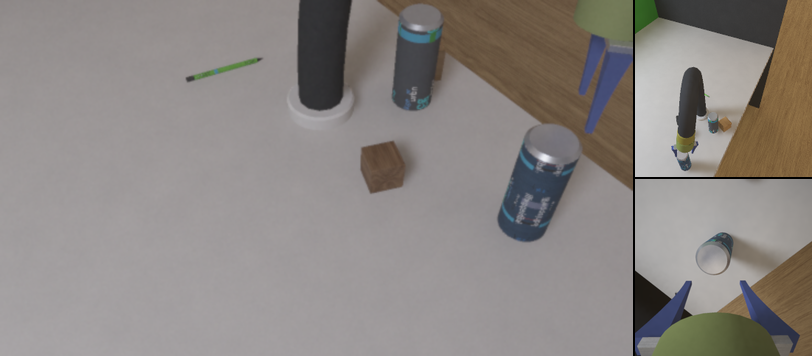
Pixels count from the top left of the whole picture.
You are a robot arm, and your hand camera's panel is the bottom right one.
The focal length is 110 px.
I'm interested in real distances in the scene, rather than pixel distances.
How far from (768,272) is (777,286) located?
3.476 ft

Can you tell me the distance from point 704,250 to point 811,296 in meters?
1.479

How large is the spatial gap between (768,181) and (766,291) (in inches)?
47.22

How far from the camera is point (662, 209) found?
272mm

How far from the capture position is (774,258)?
28.9 cm

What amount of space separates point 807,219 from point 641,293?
1.845 feet

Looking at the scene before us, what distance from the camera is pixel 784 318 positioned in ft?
4.578

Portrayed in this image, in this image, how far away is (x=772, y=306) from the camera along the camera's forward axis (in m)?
1.346

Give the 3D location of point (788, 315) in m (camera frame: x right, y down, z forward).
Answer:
(0.758, 0.561, 1.370)

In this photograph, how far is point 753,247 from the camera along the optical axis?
0.284 metres

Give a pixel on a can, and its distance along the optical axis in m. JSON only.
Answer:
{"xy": [715, 254], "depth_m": 0.161}

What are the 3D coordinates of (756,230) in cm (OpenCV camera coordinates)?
(7.7, -8.6, 26.8)

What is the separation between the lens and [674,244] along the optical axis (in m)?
0.304

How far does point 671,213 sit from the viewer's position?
274 millimetres

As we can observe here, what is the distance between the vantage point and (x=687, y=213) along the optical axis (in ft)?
0.884
